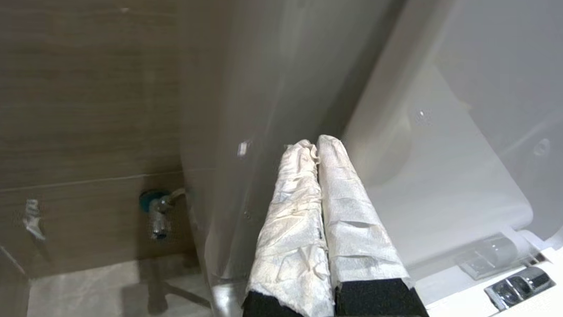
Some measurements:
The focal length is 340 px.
### Less than 20 cm from the camera: is that where point x=512, y=293 is?
A. Yes B. No
B. No

### Depth-wise, which is further back, point x=34, y=157 or point x=132, y=296?
A. point x=34, y=157 B. point x=132, y=296
B. point x=132, y=296

### Does point x=78, y=296 or point x=80, y=43 sit farther from the camera?
A. point x=80, y=43 B. point x=78, y=296
B. point x=78, y=296

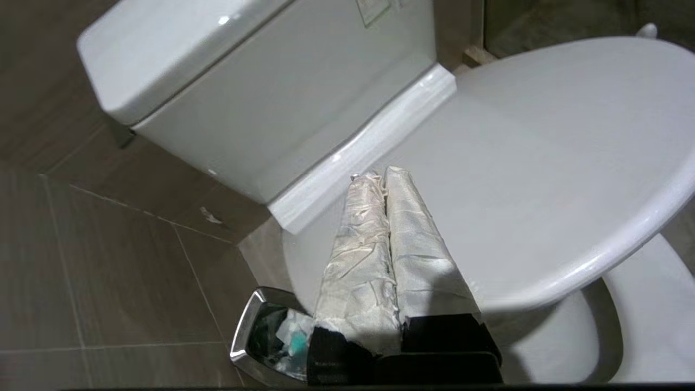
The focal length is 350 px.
### Less than 67 cm from the camera: is that where point x=252, y=129 is?
A. Yes B. No
A. Yes

### Depth-wise, which is further back, the white ceramic cistern at x=244, y=92 or the small steel waste bin at x=254, y=336?
A. the white ceramic cistern B. the small steel waste bin
B. the small steel waste bin

### Does point x=590, y=27 or point x=137, y=233 sit farther from the camera?
A. point x=137, y=233 B. point x=590, y=27
B. point x=590, y=27

